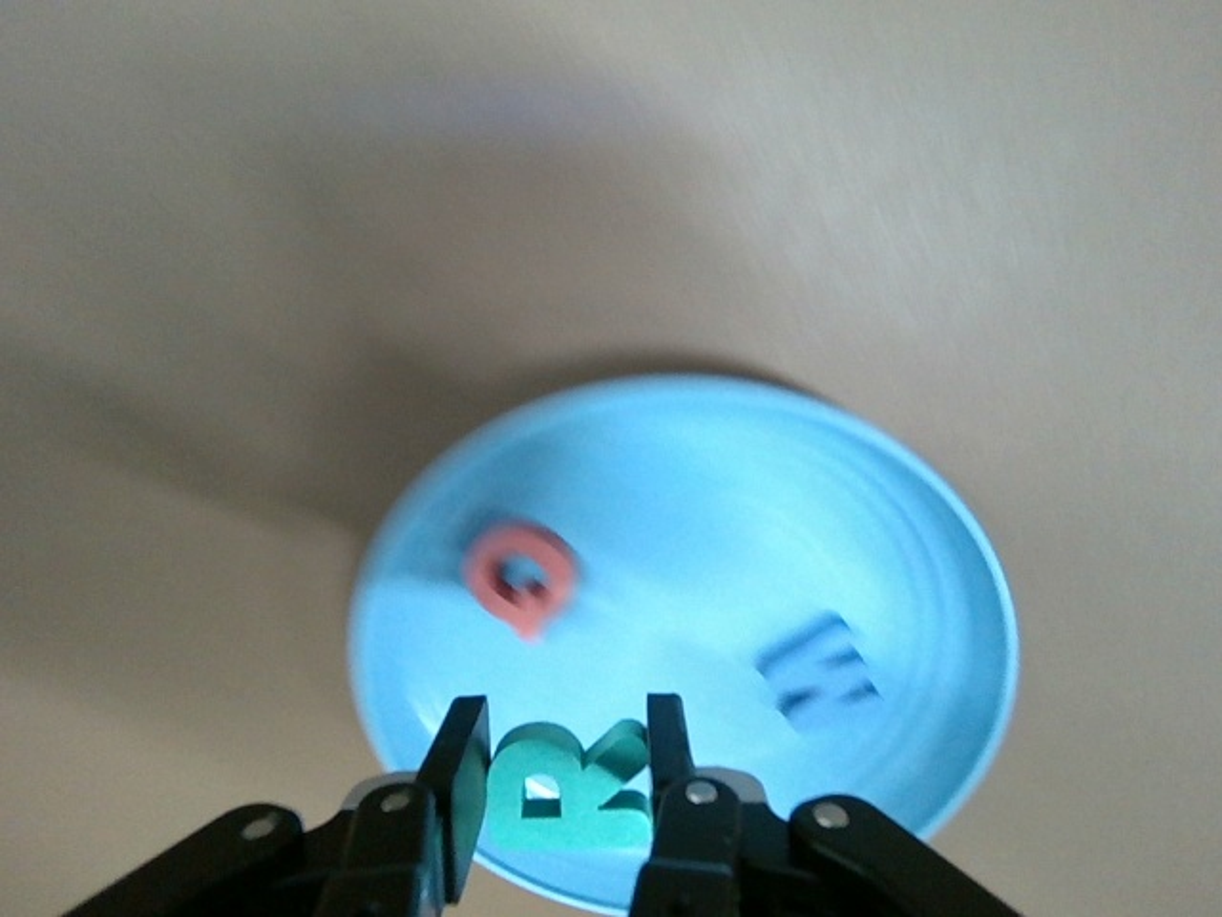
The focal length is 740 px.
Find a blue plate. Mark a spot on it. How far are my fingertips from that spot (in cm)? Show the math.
Where the fingertips would meet: at (566, 730), depth ~ 16.4 cm
Blue plate: at (783, 572), depth ~ 22.7 cm
Ahead = object depth - fingertip depth = 22.7 - 16.4 = 6.3 cm
Right of the fingertips ~ 6.3 cm
Down from the fingertips ~ -2.6 cm
Straight-line distance = sqrt(ahead**2 + right**2 + down**2) = sqrt(6.3**2 + 6.3**2 + (-2.6)**2) = 9.3 cm
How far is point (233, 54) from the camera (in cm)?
18.3
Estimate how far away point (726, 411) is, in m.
0.20
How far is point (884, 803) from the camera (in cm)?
24.8
